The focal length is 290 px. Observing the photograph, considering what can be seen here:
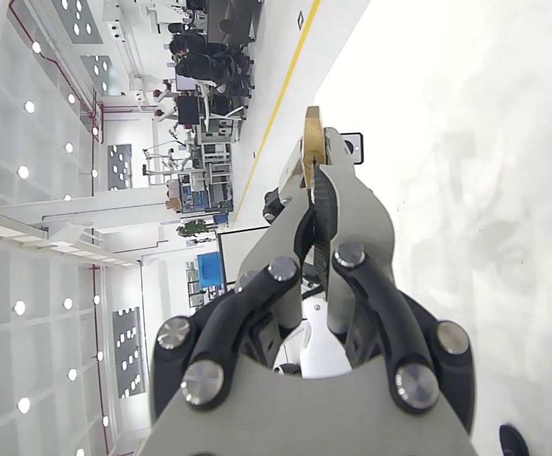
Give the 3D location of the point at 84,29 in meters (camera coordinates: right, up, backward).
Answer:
(-3.433, 3.493, -4.780)

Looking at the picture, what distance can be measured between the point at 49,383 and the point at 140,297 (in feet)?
7.047

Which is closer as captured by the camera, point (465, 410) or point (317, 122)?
point (465, 410)

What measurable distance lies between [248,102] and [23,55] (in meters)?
3.428

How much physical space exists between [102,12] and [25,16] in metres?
1.131

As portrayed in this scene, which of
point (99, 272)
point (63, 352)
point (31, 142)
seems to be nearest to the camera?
point (31, 142)

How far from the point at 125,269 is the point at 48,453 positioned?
323.5 cm

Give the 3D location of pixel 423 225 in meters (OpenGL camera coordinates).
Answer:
(0.232, 0.003, -0.430)

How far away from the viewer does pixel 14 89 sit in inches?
153.38

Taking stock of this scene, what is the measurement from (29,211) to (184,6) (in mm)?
3538

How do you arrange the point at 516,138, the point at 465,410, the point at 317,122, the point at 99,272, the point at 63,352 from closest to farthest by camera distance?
the point at 465,410
the point at 317,122
the point at 516,138
the point at 63,352
the point at 99,272

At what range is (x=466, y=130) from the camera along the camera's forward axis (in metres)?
0.319

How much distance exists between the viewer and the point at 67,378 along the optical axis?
5066mm

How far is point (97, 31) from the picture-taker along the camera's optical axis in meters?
4.855

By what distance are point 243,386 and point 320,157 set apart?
12.2 cm

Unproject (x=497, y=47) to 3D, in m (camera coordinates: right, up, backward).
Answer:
(0.238, 0.191, -0.257)

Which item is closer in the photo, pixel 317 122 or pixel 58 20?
pixel 317 122

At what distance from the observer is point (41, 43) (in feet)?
14.223

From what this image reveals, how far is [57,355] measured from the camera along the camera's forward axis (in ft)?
16.040

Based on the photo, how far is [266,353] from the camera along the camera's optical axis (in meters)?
0.090

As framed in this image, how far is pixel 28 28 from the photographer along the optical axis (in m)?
3.984

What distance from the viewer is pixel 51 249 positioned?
16.075 feet

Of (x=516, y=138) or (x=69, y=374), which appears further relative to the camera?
(x=69, y=374)
